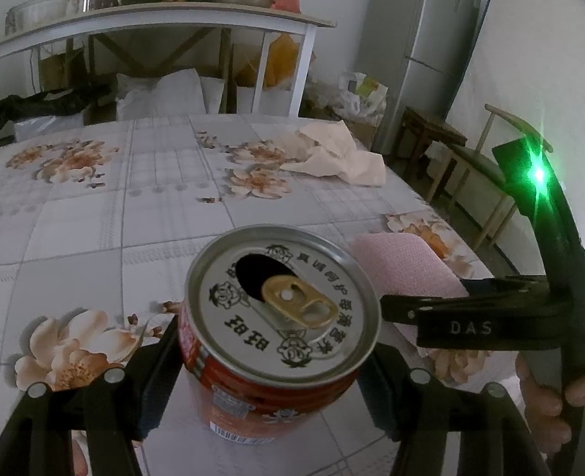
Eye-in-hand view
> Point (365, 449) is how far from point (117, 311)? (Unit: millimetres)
180 mm
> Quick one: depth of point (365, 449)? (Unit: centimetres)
12.6 cm
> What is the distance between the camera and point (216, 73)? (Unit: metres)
1.263 m
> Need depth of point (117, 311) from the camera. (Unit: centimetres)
15.8 cm
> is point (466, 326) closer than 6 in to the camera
yep
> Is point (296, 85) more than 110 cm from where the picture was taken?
nope
